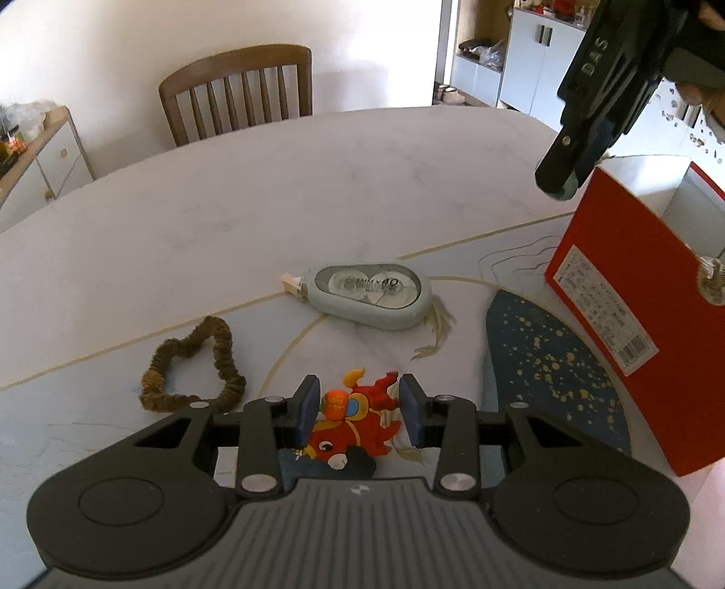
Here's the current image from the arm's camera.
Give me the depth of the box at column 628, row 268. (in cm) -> 16.9 cm
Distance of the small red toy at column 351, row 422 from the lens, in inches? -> 5.8 in
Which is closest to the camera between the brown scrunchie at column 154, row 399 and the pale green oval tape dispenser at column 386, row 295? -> the brown scrunchie
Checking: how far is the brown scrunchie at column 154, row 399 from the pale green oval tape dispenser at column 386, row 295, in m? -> 0.159 m
